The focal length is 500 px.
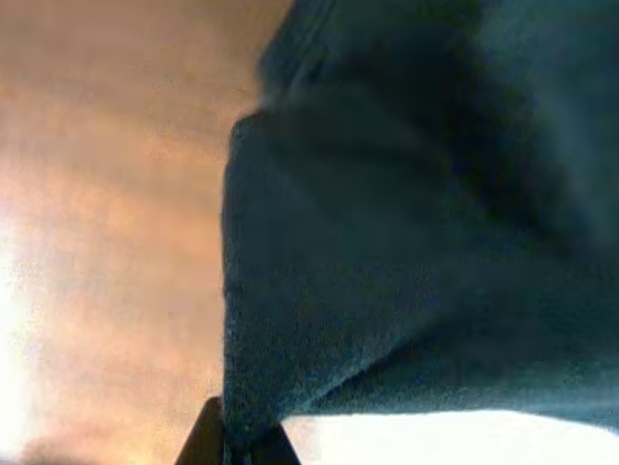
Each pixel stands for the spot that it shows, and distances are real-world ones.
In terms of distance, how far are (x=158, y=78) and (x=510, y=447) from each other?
391mm

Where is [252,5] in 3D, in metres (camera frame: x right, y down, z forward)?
(-0.038, -0.146, 0.324)

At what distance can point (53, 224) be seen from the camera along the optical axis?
0.34 metres

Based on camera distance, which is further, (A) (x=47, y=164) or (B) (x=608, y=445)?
(B) (x=608, y=445)

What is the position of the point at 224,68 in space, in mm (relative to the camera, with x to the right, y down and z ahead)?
(-57, -108, 330)

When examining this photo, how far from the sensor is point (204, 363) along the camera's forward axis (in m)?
0.38

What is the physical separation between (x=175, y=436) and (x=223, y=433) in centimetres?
35.2

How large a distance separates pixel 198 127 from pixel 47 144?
0.347 ft

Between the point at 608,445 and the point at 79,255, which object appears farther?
the point at 608,445

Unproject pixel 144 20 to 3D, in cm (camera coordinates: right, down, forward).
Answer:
(-10.8, -13.8, 31.7)

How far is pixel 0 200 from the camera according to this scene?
1.087ft

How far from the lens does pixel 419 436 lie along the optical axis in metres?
0.41

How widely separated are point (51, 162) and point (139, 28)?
0.11 metres

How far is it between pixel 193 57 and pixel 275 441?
30.1 centimetres

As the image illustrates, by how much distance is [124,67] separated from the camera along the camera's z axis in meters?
0.32

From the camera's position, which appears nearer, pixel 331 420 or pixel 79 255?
pixel 79 255

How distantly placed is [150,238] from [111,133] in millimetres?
78

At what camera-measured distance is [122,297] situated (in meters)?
0.36

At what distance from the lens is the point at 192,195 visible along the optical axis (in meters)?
0.35

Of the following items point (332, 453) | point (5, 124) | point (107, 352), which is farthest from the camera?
point (332, 453)

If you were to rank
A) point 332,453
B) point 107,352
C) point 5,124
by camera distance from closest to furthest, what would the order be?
point 5,124
point 107,352
point 332,453

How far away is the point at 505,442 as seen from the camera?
418mm

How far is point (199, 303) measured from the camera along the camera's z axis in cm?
36.5
